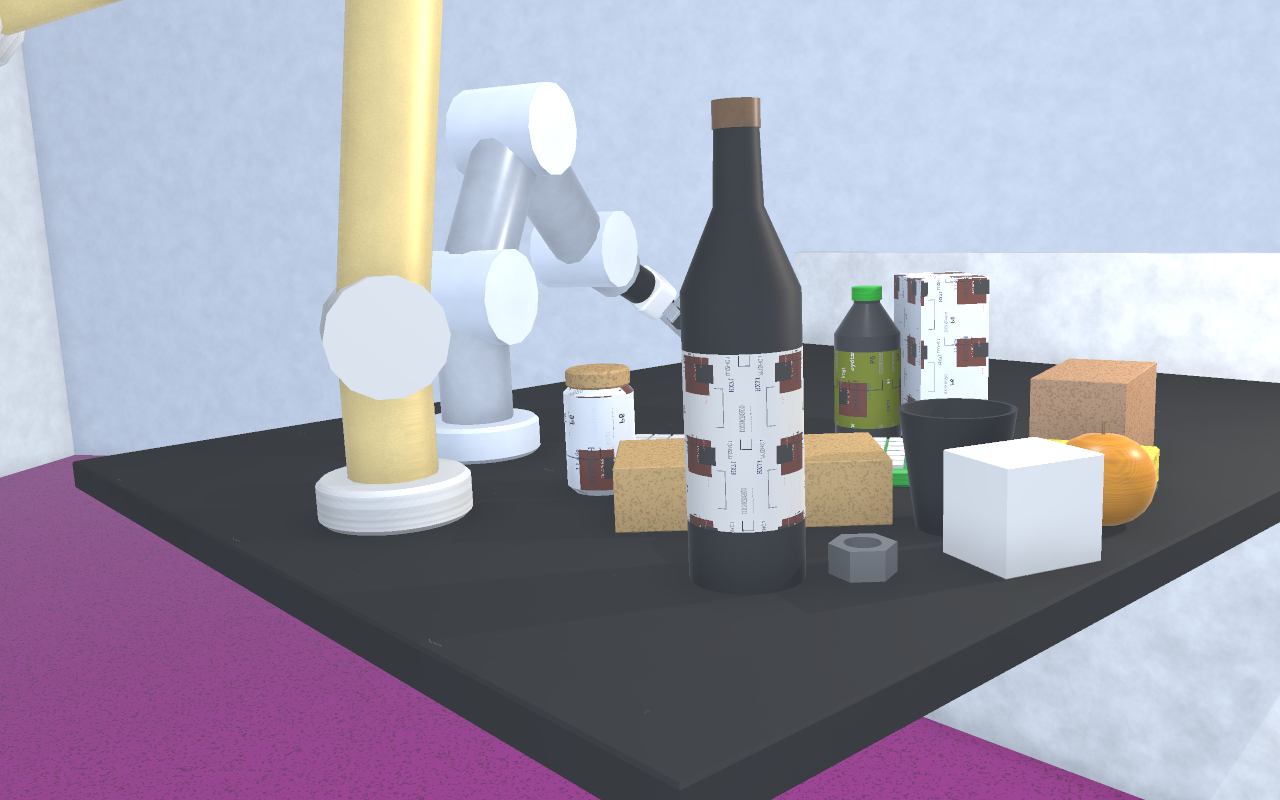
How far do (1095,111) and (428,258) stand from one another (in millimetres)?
2850

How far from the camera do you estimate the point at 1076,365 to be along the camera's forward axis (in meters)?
1.006

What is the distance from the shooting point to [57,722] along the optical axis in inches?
76.18

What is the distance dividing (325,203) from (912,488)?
132.48 inches

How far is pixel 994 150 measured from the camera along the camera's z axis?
3.276 m

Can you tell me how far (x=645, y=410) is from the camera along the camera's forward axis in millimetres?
1330

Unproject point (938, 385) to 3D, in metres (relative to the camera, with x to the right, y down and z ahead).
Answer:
(0.283, -0.014, 1.051)

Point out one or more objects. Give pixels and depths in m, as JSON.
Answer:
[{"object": "bottle", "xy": [867, 368], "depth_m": 1.086}]

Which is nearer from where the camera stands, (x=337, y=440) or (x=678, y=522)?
(x=678, y=522)

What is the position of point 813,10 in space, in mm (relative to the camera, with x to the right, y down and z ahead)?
(521, -1171, 3330)

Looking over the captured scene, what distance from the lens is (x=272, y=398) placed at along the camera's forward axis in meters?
4.007

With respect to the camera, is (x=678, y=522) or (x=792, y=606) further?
(x=678, y=522)

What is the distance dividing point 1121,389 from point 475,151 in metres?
0.652

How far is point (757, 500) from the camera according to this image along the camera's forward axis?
67.6cm

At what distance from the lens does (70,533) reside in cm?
314.8

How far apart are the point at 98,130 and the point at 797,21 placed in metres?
2.514

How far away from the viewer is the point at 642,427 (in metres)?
1.227

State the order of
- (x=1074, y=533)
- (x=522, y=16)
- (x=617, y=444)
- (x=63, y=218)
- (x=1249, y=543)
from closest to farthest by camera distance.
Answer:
1. (x=1074, y=533)
2. (x=617, y=444)
3. (x=1249, y=543)
4. (x=522, y=16)
5. (x=63, y=218)
